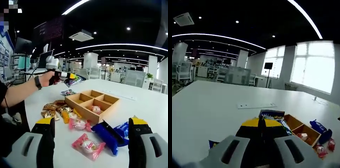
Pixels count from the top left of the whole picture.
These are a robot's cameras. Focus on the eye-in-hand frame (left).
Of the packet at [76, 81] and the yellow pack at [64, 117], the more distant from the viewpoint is the packet.
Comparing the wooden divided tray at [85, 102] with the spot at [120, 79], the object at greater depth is the spot at [120, 79].
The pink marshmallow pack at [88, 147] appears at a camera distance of 0.120m.
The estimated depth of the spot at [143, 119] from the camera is 0.220m.
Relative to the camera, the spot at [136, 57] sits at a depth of 4.666m.
